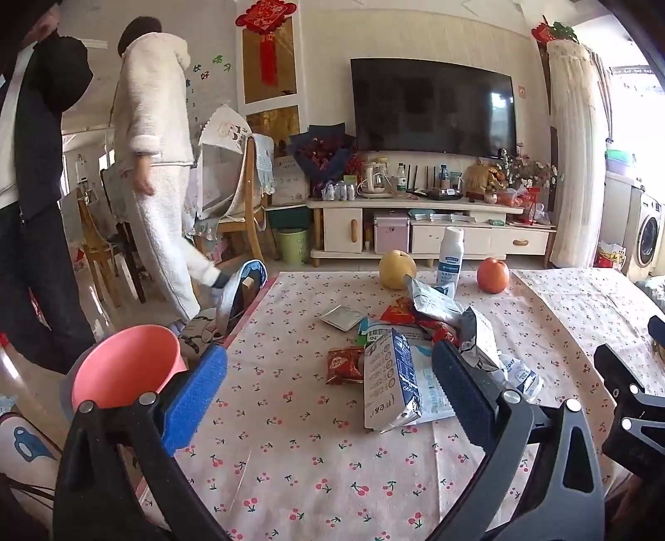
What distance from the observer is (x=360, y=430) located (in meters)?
0.248

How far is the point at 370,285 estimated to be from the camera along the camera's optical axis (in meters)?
0.557

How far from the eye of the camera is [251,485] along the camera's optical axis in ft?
0.602

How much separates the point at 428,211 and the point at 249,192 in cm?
111.5

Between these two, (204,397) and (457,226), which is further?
(457,226)

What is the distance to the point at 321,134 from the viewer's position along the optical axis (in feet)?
5.124

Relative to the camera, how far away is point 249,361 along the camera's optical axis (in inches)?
14.25

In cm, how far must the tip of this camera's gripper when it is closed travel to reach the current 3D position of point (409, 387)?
16.4

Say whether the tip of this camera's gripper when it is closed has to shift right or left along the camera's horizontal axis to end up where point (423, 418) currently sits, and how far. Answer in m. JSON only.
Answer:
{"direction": "right", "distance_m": 0.105}

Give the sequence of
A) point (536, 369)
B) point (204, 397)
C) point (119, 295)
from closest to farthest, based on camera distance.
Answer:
point (204, 397) < point (536, 369) < point (119, 295)

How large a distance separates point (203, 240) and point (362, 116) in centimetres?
134.9

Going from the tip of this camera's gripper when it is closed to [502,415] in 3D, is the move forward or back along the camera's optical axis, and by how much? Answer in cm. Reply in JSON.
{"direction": "back", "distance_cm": 7.5}

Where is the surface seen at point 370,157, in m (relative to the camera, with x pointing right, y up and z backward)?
(0.291, 0.797, -1.643)

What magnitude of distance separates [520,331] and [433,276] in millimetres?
256

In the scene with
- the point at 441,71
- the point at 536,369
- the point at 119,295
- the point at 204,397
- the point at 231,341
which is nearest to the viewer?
the point at 204,397

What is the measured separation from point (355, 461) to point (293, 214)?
159.6 cm

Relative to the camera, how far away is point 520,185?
4.478ft

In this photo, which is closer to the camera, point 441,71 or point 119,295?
point 441,71

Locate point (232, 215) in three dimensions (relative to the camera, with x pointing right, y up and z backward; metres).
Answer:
(-0.577, 0.340, -1.443)

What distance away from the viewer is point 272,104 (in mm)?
1564

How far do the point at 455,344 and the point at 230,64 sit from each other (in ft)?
7.657

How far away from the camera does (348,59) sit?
1.345 m

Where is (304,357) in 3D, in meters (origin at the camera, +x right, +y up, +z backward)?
(-0.036, -0.128, -0.369)

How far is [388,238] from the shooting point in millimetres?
1535

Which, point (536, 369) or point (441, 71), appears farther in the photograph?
point (441, 71)

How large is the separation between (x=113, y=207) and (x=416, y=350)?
1657mm

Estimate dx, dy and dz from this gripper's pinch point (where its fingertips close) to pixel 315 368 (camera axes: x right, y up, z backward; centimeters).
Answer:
(-1.8, -10.3, -21.5)
